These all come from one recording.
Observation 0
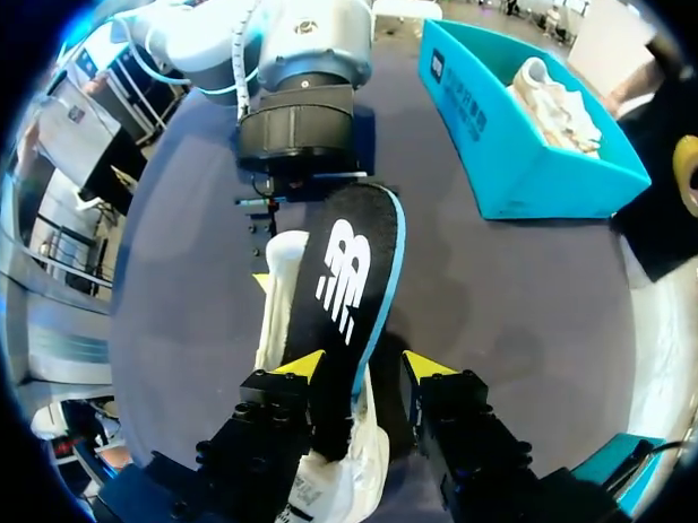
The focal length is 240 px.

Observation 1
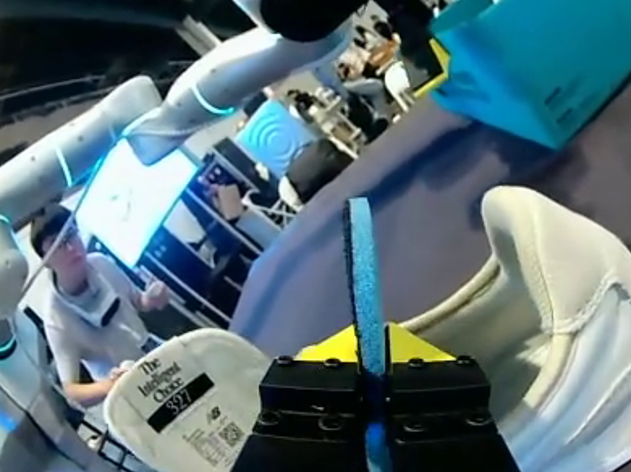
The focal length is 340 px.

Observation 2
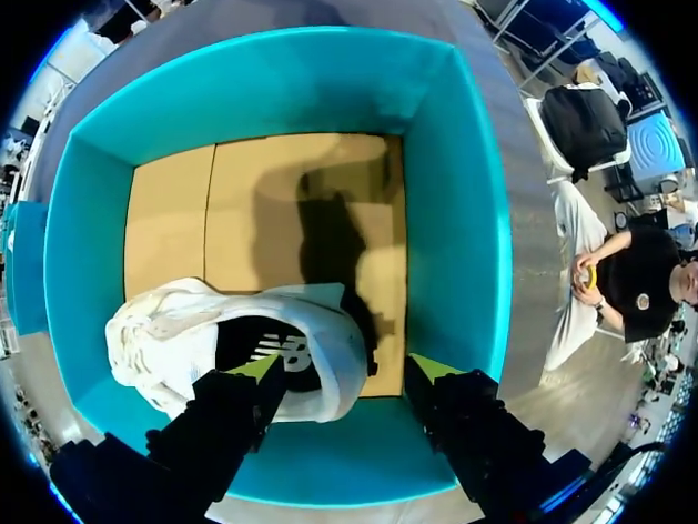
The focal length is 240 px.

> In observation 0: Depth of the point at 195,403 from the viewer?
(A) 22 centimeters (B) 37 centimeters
A
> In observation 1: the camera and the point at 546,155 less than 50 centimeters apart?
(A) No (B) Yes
B
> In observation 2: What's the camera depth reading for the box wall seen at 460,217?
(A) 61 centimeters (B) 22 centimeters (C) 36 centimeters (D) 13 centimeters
D
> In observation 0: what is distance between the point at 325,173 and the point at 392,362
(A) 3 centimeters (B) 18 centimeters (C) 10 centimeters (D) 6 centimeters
B
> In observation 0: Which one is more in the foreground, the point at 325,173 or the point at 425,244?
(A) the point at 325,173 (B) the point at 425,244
A
